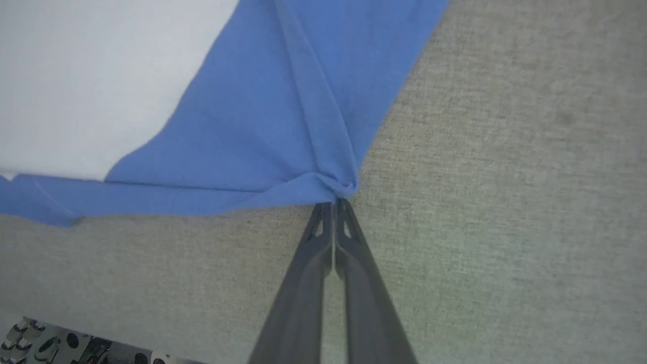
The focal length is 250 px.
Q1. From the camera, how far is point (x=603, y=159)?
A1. 9.3 centimetres

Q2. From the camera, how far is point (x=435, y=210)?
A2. 10.3 centimetres

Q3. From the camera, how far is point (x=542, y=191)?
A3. 10.0 centimetres

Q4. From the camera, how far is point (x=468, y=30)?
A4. 9.5 centimetres

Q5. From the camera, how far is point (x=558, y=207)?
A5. 10.1 centimetres

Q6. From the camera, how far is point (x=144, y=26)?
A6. 10.8 centimetres

